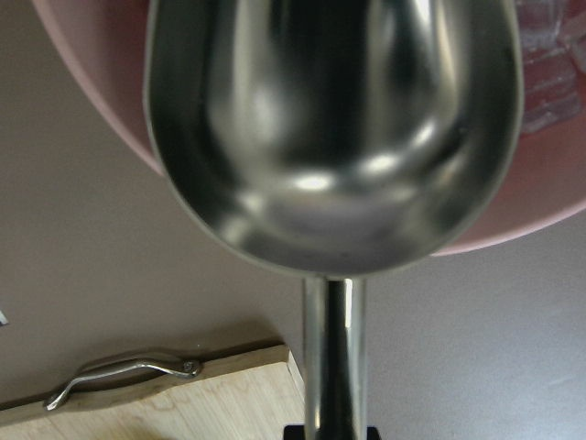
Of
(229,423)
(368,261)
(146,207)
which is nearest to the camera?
(368,261)

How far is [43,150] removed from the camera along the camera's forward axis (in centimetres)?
22.2

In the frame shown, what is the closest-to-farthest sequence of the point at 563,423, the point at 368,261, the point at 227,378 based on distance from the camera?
1. the point at 368,261
2. the point at 227,378
3. the point at 563,423

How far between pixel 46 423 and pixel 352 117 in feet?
1.016

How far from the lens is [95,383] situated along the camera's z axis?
0.294 metres

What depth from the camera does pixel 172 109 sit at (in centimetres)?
10.7

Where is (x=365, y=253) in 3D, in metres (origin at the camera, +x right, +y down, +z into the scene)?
(0.017, 0.008, 0.103)

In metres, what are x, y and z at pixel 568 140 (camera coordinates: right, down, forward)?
(0.091, -0.026, 0.140)

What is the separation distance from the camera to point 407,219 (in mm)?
105

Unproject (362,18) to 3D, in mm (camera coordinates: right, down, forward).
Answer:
(17, -50, 107)

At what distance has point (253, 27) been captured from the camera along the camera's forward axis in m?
0.106

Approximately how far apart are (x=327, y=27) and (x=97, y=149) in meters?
0.161

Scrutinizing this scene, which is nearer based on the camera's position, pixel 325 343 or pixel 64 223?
pixel 325 343

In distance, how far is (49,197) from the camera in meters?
0.234

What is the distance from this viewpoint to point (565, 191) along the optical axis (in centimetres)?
13.2

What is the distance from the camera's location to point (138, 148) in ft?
0.427

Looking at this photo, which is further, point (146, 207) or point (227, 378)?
point (227, 378)

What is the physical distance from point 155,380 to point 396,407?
173mm

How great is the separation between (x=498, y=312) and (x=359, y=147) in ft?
0.692

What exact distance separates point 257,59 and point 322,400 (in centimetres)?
8.7

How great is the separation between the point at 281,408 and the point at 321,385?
0.199 metres

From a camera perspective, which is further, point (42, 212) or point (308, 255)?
point (42, 212)

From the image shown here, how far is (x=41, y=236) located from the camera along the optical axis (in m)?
0.245
